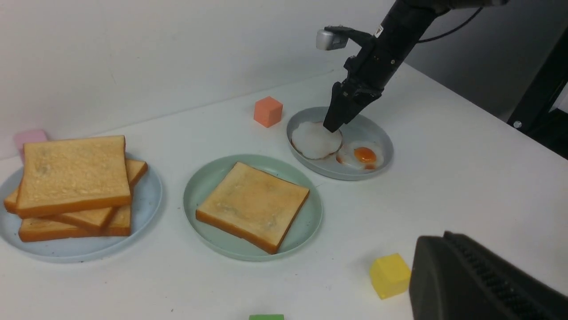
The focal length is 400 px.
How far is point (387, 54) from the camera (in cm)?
55.1
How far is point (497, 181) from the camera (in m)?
0.706
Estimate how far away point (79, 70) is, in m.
0.553
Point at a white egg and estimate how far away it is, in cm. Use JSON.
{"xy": [316, 142], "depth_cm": 69.3}
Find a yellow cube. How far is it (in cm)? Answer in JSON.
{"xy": [389, 271], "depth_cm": 47.8}
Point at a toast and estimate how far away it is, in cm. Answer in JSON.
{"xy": [251, 207], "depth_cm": 54.4}
